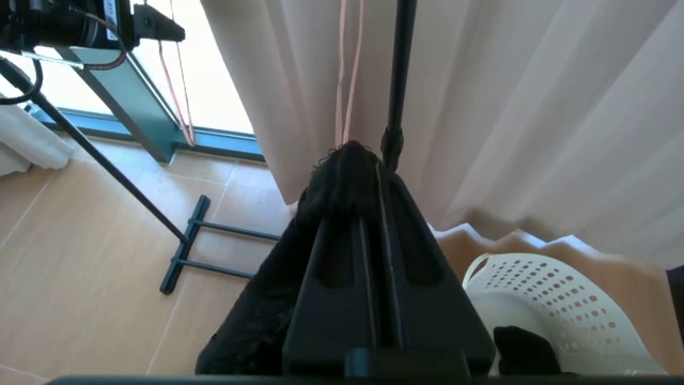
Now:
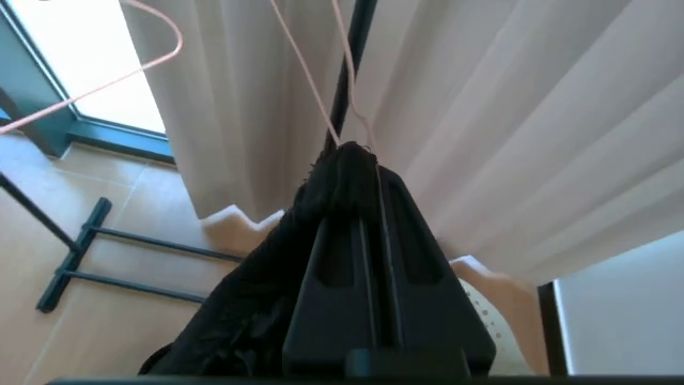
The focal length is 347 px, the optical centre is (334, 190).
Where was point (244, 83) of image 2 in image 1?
[312, 74]
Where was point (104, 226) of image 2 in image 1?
[205, 220]
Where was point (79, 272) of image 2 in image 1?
[189, 260]
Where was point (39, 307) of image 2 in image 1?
[161, 290]
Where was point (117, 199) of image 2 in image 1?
[214, 196]
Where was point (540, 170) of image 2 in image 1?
[654, 130]
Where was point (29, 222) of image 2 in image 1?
[149, 219]
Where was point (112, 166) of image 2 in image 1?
[209, 167]
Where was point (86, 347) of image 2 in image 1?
[198, 324]
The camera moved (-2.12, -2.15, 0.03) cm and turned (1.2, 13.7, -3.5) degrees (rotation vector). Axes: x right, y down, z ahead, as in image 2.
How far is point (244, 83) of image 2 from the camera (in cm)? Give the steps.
Same point in image 1: (312, 74)
Lens distortion: small
With the camera's turn undone = (312, 74) rotated by (-1.2, -13.7, 3.5) degrees = (234, 74)
Parallax in x = 234 - 244 = -10 px
Pixels from centre = 234 - 334 = -100 px
Depth = (focal length * move right - pixels from centre * move ahead) / parallax = (347 * (-2.12) - (-100) * 0.03) / (-10) = (-735.64 - (-3)) / (-10) = -732.64 / (-10) = 73.3 cm
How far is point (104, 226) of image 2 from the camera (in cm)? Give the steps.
Same point in image 1: (205, 220)
Lens distortion: small
With the camera's turn undone = (205, 220) rotated by (-1.2, -13.7, 3.5) degrees = (97, 220)
Parallax in x = 97 - 104 = -7 px, too small to triangulate
Estimated depth ≈ 120.7 cm
